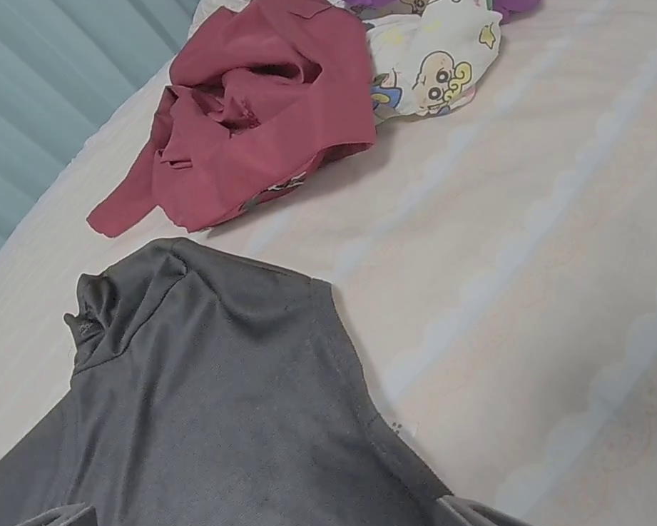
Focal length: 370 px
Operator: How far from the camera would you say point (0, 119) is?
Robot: 98.7 centimetres.
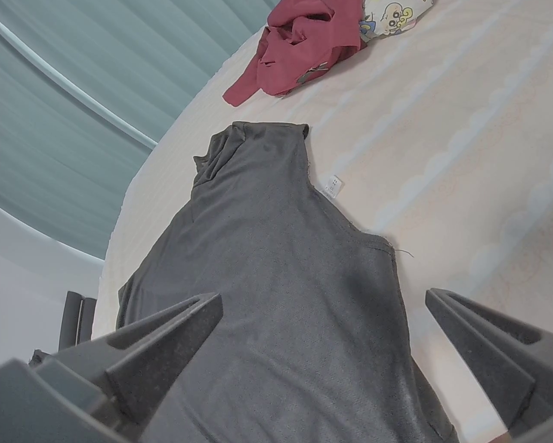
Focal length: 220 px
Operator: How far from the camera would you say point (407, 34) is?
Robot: 19.8 centimetres.
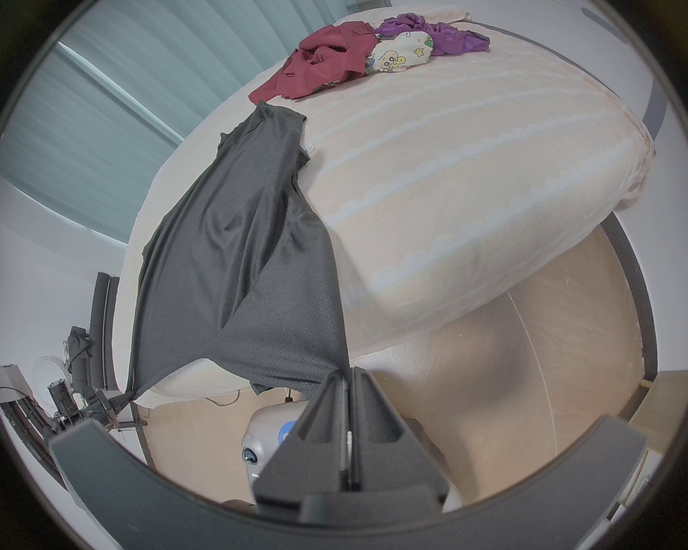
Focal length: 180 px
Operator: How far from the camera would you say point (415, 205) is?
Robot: 15.6 centimetres.
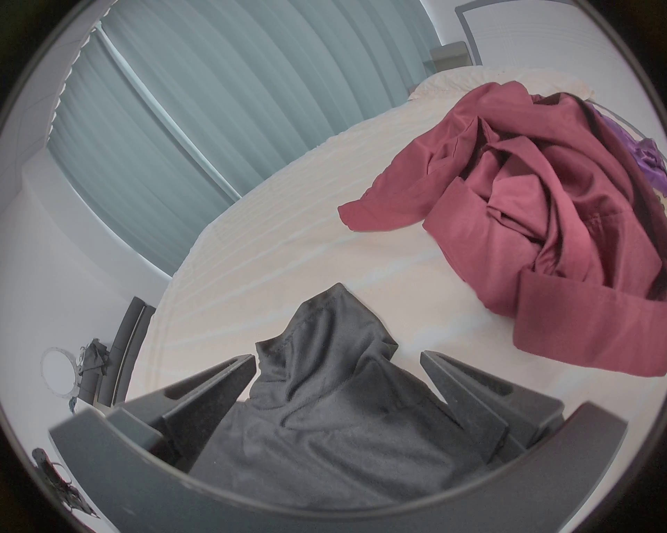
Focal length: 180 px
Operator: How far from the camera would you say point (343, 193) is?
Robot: 32.5 centimetres.
